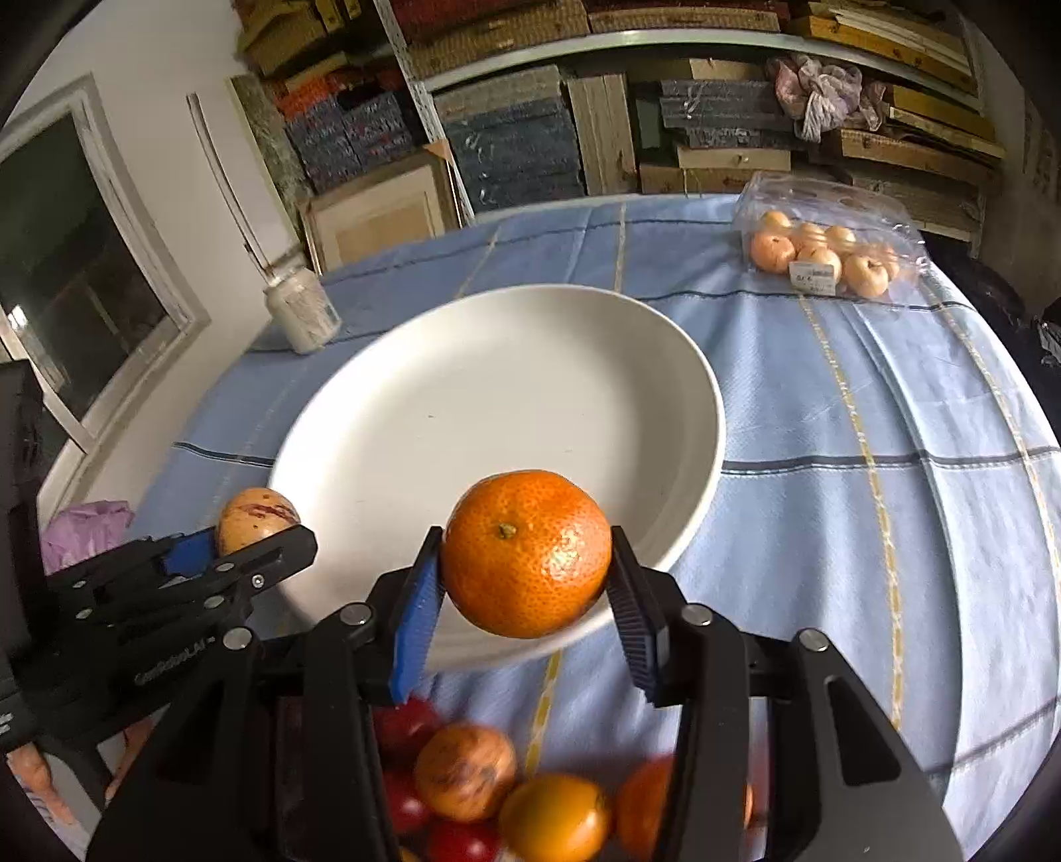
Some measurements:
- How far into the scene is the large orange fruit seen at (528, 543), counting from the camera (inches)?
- Close to 4 in.
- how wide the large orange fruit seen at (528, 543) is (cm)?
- Roughly 4 cm.
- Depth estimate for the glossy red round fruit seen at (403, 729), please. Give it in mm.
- Roughly 118 mm from the viewpoint.
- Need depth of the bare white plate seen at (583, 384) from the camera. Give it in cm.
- Maybe 24 cm.
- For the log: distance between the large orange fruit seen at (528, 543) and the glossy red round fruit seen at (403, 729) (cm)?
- Just about 10 cm.
